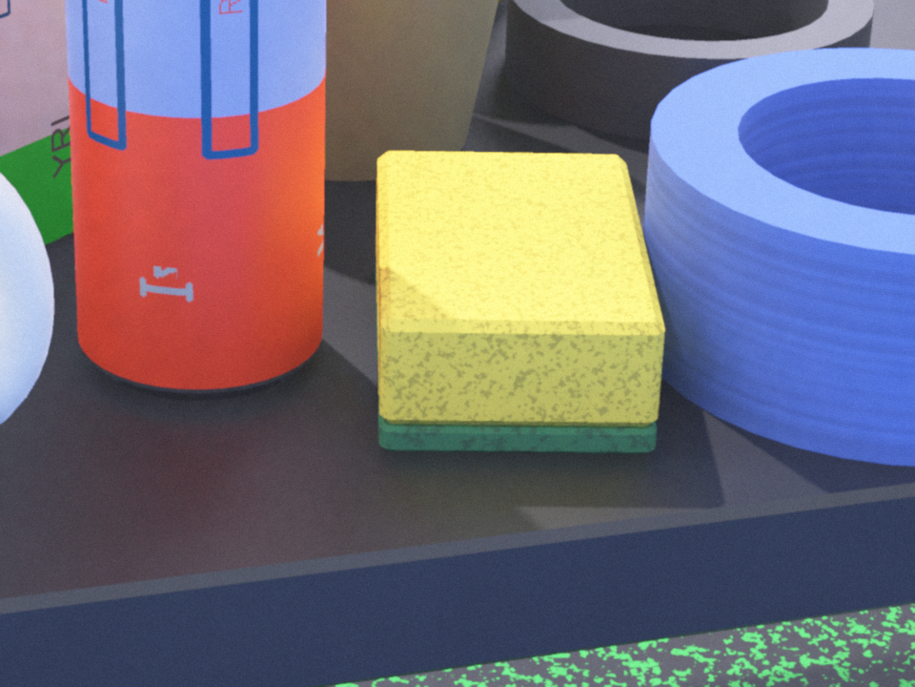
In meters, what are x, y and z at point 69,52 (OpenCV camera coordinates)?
(-0.079, -0.059, 0.525)

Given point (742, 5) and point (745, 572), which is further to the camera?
point (742, 5)

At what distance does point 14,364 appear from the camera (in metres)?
0.475

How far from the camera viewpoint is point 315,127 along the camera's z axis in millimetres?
532

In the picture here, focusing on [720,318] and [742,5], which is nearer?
[720,318]

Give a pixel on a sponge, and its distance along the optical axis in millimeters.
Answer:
[514,305], 524 millimeters

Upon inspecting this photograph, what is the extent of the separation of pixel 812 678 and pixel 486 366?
1.135 meters

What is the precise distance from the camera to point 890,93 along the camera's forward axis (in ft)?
1.952

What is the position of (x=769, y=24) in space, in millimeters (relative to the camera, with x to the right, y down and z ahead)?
(90, -92, 744)

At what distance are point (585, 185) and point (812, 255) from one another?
0.250 feet

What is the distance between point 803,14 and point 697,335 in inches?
8.35

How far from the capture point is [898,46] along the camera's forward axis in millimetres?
747

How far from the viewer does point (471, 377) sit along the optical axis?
0.522 m

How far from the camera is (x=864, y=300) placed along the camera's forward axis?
0.517 meters

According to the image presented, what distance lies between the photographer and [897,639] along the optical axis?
165.8cm

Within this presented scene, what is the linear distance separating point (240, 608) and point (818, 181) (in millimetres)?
190

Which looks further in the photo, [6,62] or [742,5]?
[742,5]

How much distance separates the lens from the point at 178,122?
1.681ft
